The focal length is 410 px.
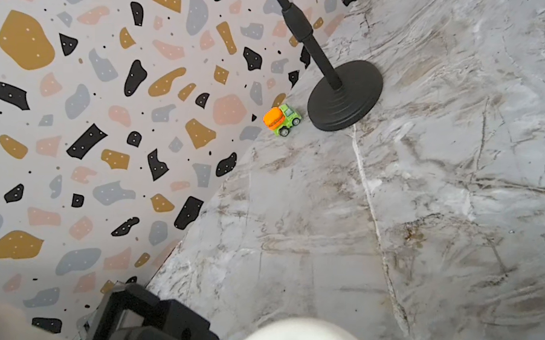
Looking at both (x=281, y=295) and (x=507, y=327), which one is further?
(x=281, y=295)

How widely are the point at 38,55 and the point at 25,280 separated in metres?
0.292

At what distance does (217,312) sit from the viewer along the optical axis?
49.7cm

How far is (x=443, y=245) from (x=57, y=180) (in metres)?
0.510

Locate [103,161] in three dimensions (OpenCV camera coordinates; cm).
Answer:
(-24.6, -1.1, 61.6)

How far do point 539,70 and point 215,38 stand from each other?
0.463 metres

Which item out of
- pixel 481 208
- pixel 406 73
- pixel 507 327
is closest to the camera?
pixel 507 327

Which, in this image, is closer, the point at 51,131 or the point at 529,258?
the point at 529,258

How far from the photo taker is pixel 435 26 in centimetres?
54.8

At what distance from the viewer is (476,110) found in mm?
430

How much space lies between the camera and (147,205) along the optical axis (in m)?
0.665

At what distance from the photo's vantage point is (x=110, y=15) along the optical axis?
0.578 metres

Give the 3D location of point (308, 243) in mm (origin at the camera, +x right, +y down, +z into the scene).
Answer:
(43, 80, 470)

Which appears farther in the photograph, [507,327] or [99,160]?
[99,160]

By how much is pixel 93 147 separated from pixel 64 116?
0.179 ft

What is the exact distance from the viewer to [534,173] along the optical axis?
0.353 metres

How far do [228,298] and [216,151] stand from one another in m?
0.277

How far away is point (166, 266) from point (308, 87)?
33.6 centimetres

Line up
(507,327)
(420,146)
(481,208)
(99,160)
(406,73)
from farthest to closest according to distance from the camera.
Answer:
(99,160)
(406,73)
(420,146)
(481,208)
(507,327)

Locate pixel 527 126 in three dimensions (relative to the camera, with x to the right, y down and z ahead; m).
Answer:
(0.251, -0.040, 0.382)

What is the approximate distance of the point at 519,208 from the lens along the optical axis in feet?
1.131

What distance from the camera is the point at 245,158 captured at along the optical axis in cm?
64.8

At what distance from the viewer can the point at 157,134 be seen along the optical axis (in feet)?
2.129
